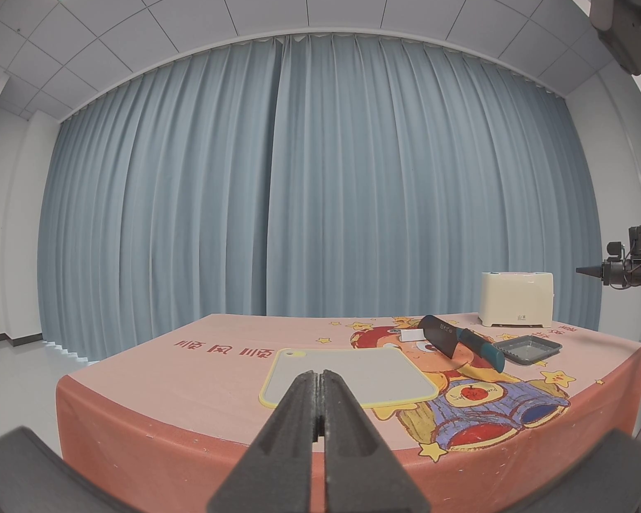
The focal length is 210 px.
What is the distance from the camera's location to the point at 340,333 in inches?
23.40

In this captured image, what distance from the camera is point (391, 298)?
1183 millimetres

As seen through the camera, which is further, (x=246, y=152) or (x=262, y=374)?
(x=246, y=152)

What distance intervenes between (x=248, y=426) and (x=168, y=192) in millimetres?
1548

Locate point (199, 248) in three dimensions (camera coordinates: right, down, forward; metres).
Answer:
(-0.747, -0.057, 1.198)

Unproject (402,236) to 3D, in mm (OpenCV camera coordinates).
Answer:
(481, -118, 1206)

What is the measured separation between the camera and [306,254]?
1.176 meters

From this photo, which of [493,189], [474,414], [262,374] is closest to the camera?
[474,414]

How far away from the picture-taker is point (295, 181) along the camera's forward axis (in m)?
1.210

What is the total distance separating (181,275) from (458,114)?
2.139 meters

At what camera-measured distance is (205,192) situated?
4.046 ft

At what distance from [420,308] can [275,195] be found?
1.076 metres

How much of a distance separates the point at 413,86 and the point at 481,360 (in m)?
1.738

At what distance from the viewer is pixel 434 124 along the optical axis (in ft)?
3.915

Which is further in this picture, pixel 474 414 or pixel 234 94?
pixel 234 94

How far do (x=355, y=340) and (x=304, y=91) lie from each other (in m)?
1.592

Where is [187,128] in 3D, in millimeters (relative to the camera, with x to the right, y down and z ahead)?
(-983, -974, 1283)

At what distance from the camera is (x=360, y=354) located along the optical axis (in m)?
0.429

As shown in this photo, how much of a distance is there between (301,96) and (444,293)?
1601 mm

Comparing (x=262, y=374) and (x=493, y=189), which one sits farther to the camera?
(x=493, y=189)

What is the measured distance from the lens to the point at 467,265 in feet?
3.800

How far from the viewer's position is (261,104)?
1.312 meters

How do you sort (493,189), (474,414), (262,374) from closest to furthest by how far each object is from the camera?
1. (474,414)
2. (262,374)
3. (493,189)
